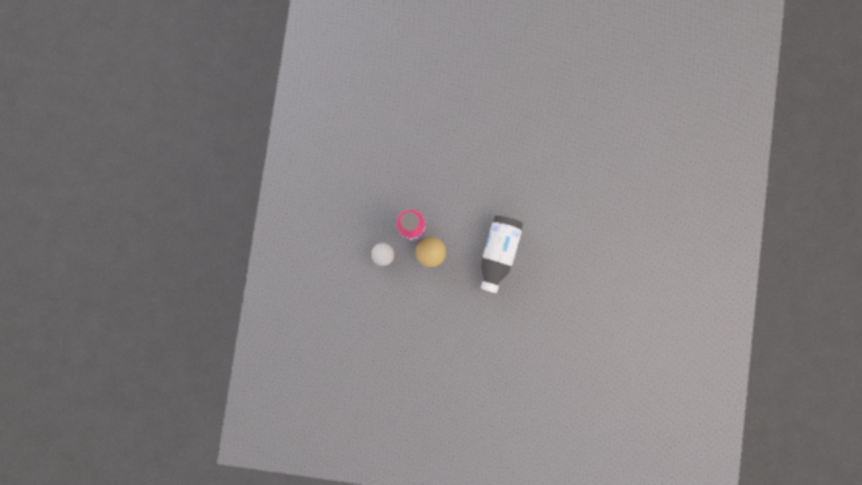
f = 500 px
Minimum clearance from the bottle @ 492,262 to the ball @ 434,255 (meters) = 0.069
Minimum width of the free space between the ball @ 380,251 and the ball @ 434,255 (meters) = 0.042
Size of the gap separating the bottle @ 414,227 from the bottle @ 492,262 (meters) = 0.119
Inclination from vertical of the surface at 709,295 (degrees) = 90
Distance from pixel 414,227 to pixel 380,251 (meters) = 0.124
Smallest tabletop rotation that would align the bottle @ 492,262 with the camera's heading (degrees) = 18
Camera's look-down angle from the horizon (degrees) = 86
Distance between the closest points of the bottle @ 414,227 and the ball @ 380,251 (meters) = 0.030
